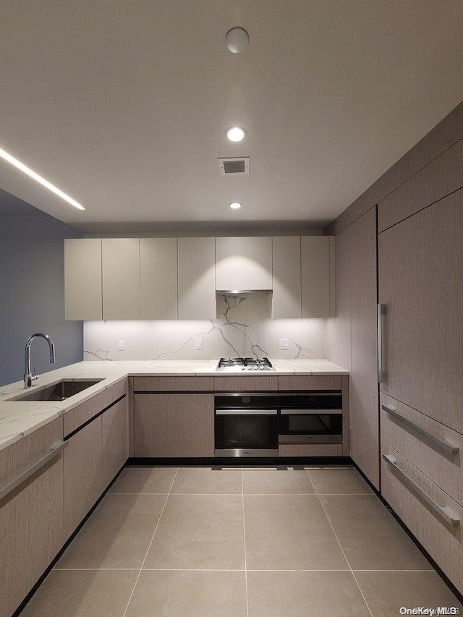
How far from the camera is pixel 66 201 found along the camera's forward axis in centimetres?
287

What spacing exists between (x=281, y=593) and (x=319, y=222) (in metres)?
3.21

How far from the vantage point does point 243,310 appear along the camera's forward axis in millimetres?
3785

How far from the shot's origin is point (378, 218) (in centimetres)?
247

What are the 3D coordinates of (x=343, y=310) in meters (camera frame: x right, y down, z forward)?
(1.13, 0.02, 3.23)

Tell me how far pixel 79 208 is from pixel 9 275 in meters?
0.92

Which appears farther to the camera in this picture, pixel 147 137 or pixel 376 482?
pixel 376 482

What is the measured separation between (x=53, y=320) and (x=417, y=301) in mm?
3357

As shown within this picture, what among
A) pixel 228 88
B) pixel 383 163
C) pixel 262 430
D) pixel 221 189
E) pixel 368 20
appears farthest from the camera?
pixel 262 430

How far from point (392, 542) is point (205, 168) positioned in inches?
109

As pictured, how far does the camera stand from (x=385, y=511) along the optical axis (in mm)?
2373

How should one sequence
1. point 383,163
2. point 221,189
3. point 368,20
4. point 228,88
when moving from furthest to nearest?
point 221,189, point 383,163, point 228,88, point 368,20

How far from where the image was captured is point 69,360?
3529 millimetres

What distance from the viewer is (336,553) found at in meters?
1.95

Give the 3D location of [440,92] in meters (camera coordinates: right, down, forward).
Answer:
(0.96, -1.00, 1.48)

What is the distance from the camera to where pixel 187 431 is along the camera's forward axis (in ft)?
10.2

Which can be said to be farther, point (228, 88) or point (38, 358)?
point (38, 358)

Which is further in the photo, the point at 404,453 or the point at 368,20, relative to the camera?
the point at 404,453

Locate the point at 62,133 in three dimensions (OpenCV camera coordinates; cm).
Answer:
(-94, -97, 178)

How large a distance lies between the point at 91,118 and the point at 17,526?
79.4 inches

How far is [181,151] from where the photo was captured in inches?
78.5

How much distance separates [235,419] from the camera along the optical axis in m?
3.10

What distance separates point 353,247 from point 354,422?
1617 millimetres
